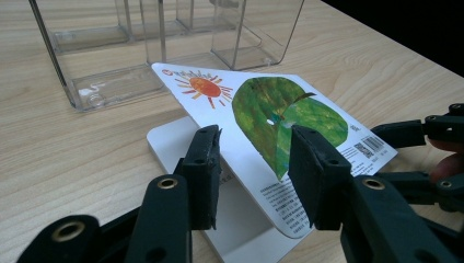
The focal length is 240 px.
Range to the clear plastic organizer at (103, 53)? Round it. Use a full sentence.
In this image, the depth of the clear plastic organizer at (103, 53) is roughly 0.26 m.

